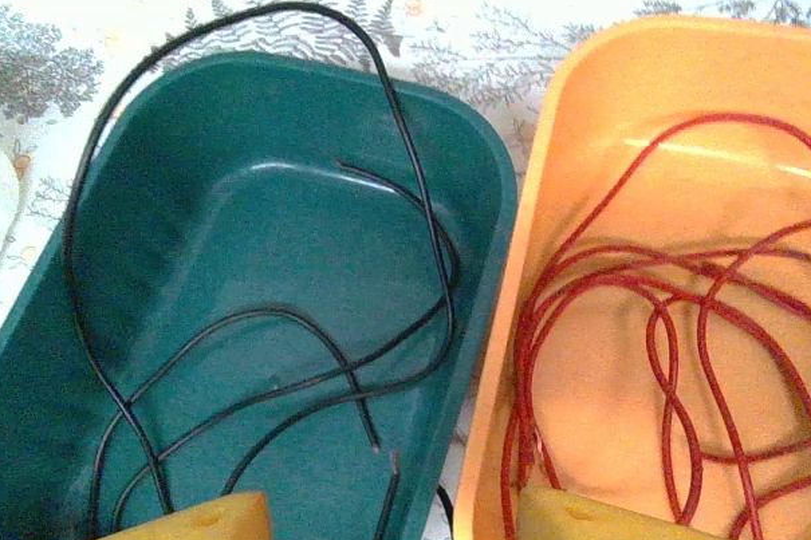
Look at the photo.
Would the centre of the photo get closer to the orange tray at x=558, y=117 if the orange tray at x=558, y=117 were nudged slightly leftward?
Yes
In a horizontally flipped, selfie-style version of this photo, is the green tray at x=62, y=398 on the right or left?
Right
